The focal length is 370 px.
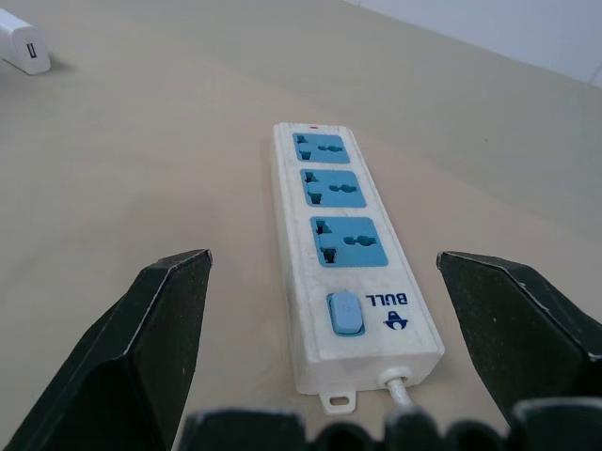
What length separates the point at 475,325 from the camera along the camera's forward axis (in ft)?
0.28

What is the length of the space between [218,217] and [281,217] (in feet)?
0.14

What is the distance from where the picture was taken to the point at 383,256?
16.6 cm

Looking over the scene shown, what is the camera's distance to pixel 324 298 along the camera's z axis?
0.501ft

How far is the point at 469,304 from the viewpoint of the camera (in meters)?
0.09

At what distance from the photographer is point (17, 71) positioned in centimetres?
30.7

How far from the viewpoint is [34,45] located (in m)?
0.30

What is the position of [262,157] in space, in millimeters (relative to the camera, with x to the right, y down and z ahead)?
(-24, -49, 270)

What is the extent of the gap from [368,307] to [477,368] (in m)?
0.07

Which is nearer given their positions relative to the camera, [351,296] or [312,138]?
[351,296]

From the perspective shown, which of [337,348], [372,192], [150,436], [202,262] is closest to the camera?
[150,436]

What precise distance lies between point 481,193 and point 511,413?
0.759 ft

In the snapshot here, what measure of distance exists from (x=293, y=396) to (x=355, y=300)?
0.05m

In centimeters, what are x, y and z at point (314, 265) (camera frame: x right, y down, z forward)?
(0.8, 1.8, 16.1)

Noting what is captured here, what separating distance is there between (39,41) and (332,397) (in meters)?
0.35

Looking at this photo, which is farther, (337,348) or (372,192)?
(372,192)

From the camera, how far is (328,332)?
0.14m

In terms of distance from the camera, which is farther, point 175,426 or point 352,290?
point 352,290

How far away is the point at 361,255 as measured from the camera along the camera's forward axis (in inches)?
6.52

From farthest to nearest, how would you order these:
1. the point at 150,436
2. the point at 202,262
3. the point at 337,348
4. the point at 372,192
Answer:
the point at 372,192 → the point at 337,348 → the point at 202,262 → the point at 150,436

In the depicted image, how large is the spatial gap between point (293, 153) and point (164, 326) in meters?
0.18

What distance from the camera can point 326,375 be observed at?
14.2 centimetres

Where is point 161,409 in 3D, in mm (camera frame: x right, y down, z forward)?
(-24, 33, 65)
